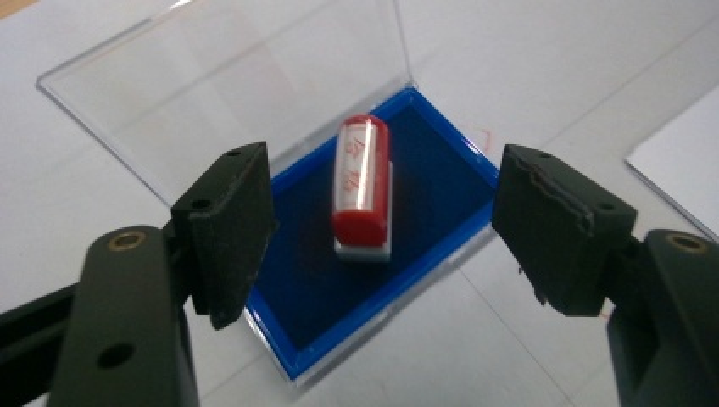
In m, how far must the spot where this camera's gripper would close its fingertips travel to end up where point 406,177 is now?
0.076

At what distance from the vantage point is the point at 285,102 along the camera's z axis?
21.9cm

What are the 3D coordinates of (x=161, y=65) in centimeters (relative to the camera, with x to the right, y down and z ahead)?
(-12.7, -8.9, 23.5)

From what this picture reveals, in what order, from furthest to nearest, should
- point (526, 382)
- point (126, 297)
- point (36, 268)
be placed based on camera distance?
point (36, 268) → point (526, 382) → point (126, 297)

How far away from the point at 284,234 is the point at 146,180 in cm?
9.3

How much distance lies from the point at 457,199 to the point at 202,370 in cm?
14.1

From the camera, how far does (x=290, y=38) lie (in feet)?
0.778

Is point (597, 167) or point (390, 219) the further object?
point (597, 167)

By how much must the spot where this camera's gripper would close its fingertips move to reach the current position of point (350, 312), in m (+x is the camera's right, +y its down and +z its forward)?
(-0.009, 0.052, 0.051)

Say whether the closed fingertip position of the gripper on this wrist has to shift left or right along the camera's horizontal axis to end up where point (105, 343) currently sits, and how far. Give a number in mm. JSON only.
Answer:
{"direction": "left", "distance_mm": 41}

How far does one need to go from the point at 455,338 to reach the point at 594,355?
0.061m

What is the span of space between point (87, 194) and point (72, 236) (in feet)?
0.080

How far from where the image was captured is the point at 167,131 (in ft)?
0.707

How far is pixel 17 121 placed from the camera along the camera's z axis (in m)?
0.223

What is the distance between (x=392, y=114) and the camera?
194 mm

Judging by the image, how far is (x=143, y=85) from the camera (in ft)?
0.752

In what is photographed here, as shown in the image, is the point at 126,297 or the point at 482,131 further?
the point at 482,131

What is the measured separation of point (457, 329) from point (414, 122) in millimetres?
104

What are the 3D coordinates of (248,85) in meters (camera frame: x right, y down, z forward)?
(-0.068, -0.072, 0.225)

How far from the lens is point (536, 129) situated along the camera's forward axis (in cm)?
20.3

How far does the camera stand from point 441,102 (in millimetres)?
213

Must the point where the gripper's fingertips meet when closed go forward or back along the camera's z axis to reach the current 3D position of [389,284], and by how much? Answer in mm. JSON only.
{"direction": "forward", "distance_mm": 54}

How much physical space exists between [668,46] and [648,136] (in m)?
0.067

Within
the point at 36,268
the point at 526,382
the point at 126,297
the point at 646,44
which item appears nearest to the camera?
the point at 126,297

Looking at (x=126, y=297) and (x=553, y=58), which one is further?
(x=553, y=58)

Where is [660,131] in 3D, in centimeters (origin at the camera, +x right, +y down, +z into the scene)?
(16.1, -3.9, 19.6)

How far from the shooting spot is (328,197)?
179 mm
